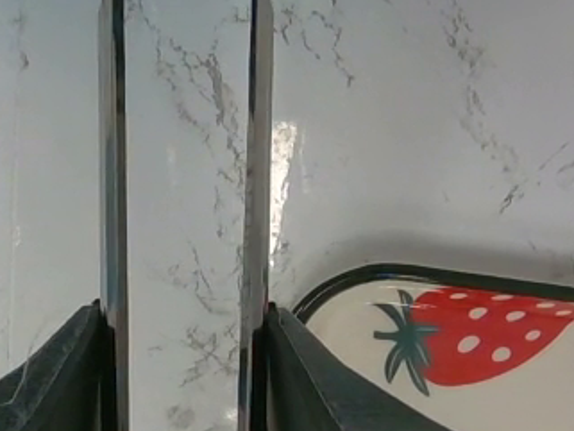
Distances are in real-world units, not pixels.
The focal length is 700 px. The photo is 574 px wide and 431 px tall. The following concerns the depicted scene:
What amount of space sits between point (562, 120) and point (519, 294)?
7.2 centimetres

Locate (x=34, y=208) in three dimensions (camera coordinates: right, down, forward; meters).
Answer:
(-0.105, -0.003, 0.280)

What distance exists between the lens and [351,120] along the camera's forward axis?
0.287 m

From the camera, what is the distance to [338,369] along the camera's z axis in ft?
0.355

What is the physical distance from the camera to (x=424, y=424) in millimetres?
89

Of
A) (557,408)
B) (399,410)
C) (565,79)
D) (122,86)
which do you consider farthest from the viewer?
(557,408)

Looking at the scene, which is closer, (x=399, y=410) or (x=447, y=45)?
(x=399, y=410)

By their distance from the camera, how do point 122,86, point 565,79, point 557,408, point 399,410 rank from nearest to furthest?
1. point 399,410
2. point 122,86
3. point 565,79
4. point 557,408

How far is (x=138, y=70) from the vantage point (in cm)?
26.9

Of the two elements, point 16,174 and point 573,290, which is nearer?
point 16,174

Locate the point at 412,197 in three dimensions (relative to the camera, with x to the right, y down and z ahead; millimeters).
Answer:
(51, -7, 301)

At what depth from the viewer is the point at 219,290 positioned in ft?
0.994

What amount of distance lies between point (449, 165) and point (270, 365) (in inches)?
7.42

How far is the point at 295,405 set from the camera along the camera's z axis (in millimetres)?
103

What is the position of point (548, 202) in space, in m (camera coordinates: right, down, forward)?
(0.108, -0.005, 0.309)

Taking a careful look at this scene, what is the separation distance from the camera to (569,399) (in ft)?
1.112

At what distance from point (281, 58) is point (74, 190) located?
99mm

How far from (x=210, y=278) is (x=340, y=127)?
0.084 metres

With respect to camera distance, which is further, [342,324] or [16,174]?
[342,324]

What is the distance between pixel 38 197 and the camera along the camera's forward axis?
0.916ft

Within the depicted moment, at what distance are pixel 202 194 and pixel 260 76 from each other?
53mm

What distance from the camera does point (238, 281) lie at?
0.303 m

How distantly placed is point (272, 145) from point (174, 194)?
4.5 centimetres
